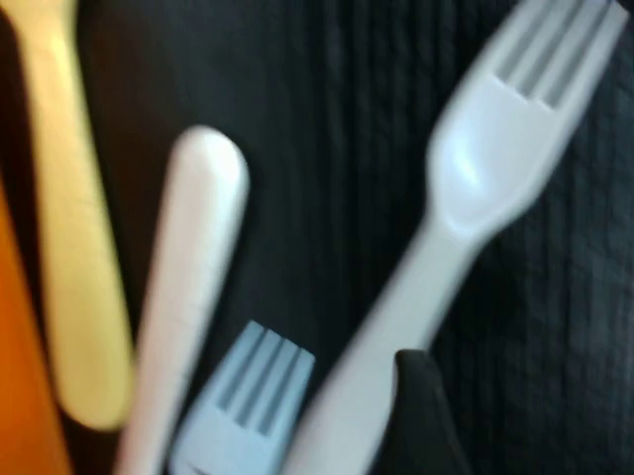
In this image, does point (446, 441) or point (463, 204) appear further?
point (463, 204)

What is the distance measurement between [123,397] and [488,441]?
112 mm

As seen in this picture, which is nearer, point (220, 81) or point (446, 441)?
point (446, 441)

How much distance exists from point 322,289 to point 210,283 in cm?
3.4

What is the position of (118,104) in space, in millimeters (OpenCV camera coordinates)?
(-57, -41, 176)

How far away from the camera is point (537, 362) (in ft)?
0.54

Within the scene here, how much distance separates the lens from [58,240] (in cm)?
18.6

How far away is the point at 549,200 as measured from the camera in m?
0.16

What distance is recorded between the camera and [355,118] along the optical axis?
6.50 inches

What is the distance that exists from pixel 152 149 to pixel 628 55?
130 mm

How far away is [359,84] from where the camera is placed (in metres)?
0.16

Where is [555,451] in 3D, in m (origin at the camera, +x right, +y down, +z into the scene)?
(0.068, 0.058, 0.170)

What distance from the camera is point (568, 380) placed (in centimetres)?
16.4

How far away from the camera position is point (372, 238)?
6.67 inches

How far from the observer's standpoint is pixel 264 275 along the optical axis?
17.7cm

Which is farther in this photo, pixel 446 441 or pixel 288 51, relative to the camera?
pixel 288 51

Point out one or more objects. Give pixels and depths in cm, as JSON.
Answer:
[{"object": "grey fork", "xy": [475, 167], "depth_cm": 16.1}, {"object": "white rounded handle", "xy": [194, 257], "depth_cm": 17.8}, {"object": "yellow handle", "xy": [69, 227], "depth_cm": 18.4}]

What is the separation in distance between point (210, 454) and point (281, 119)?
106mm
